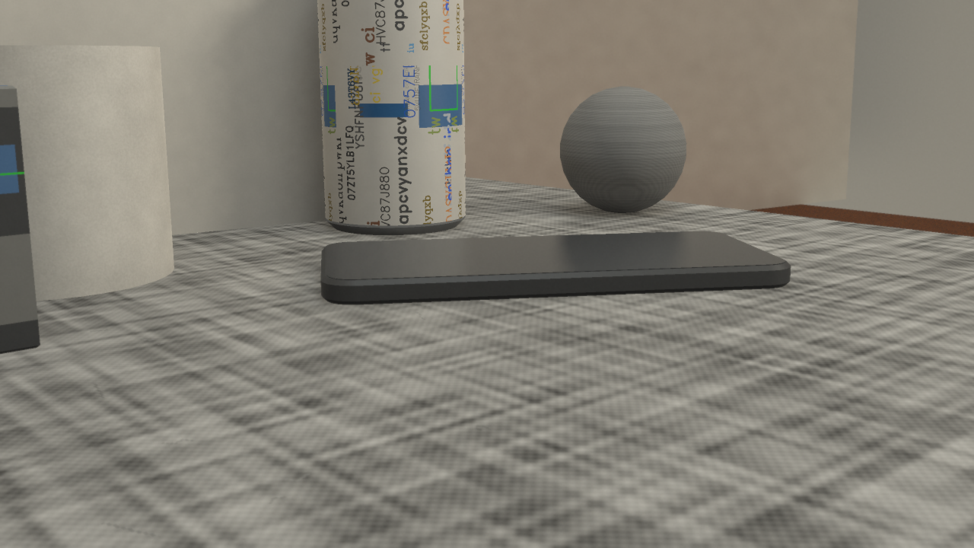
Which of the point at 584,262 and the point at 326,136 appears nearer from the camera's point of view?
the point at 584,262

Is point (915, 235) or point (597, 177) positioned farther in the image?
point (597, 177)

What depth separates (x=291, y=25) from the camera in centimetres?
49.2

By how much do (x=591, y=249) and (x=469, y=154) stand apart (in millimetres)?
3886

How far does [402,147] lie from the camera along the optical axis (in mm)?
460

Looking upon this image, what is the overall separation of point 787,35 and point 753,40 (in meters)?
0.238

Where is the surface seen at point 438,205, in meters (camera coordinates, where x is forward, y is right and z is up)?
(0.472, -0.022, 0.031)

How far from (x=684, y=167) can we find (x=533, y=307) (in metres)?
4.683

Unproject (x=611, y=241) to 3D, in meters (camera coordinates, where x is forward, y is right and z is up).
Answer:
(0.401, 0.047, 0.012)

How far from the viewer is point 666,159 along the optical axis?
0.505 m

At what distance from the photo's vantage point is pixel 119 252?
0.357 metres

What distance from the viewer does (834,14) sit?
5.291 m

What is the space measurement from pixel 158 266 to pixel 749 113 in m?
4.956

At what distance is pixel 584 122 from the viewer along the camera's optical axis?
510 mm

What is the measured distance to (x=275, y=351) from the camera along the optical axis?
0.282 m

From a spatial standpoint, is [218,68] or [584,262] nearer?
[584,262]

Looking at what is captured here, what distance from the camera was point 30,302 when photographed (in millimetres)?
283
